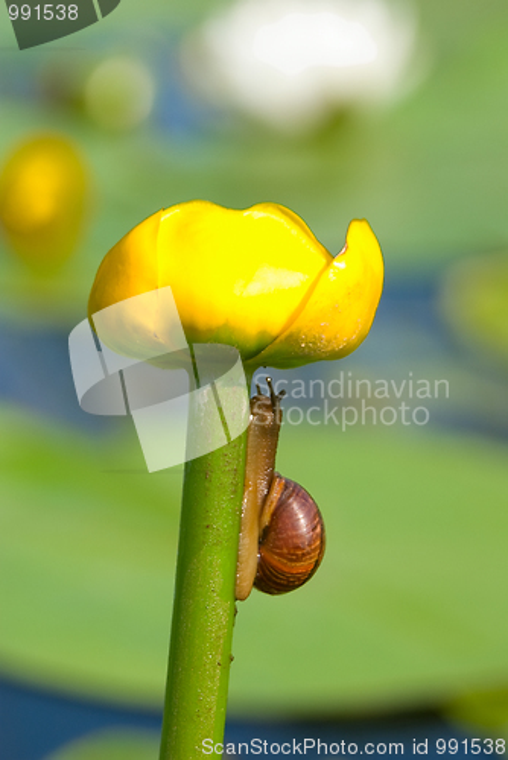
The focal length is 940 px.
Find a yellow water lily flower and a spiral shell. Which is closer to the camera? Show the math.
Yellow water lily flower: at (250, 280), depth ≈ 11.5 cm
Spiral shell: at (288, 538), depth ≈ 14.3 cm
Compare the depths: 11.5 < 14.3
Closer to the camera: yellow water lily flower
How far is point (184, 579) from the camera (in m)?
0.12
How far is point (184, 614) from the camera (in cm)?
12.1
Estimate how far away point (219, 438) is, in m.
0.12
